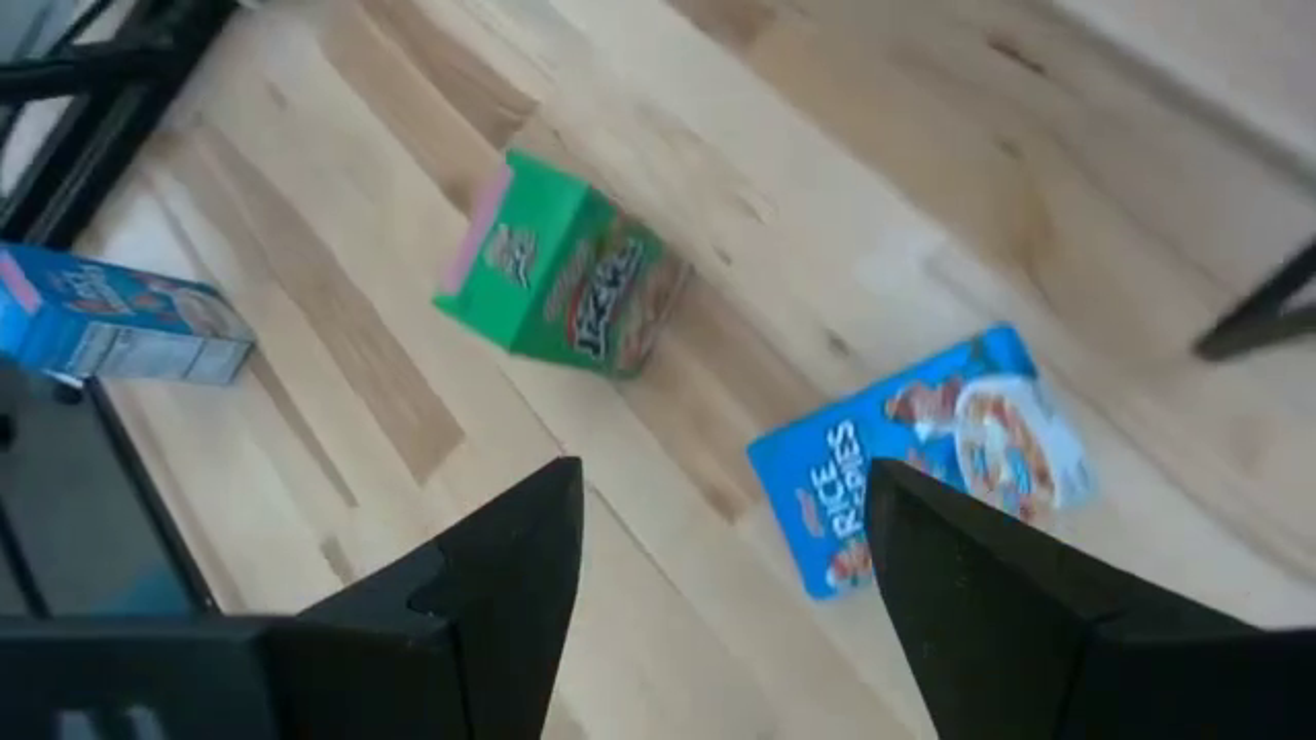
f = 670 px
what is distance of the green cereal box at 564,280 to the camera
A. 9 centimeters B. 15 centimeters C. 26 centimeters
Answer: C
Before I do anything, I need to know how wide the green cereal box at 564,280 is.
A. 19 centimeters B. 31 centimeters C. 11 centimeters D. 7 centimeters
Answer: D
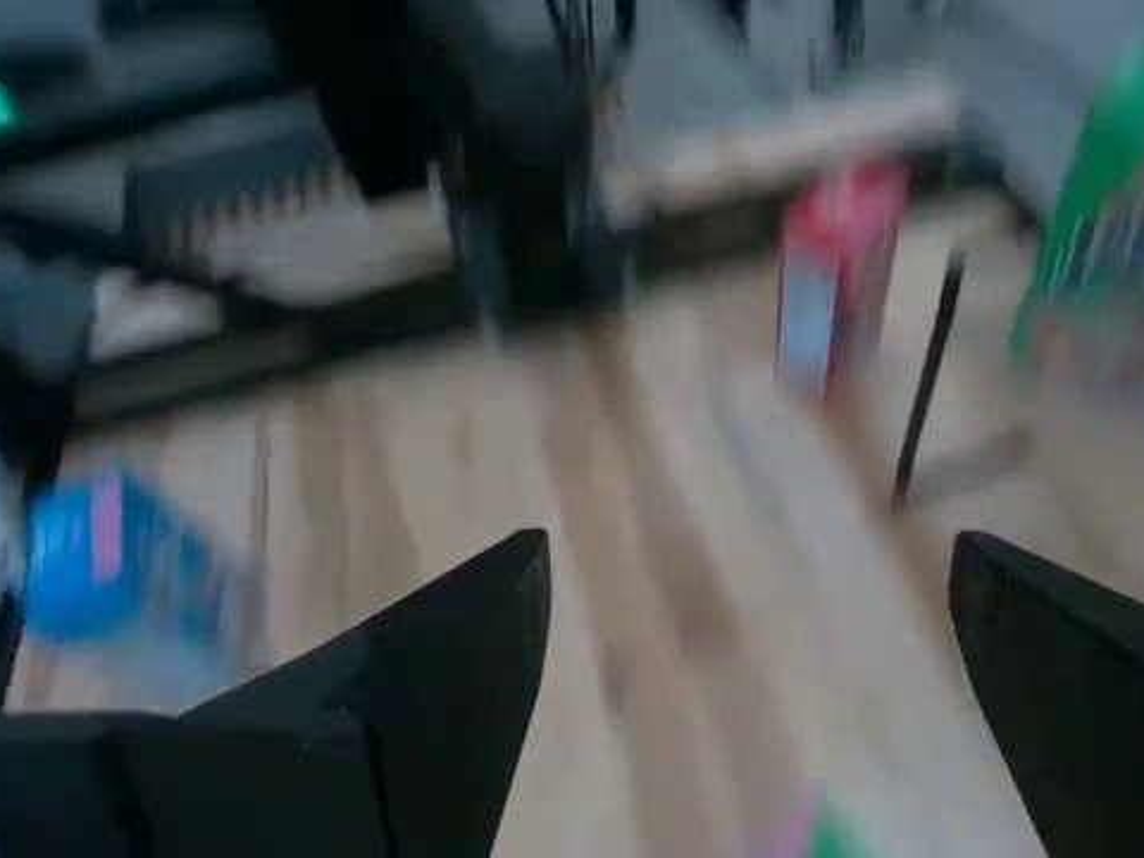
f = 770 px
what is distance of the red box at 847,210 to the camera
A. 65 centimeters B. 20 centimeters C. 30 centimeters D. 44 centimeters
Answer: D
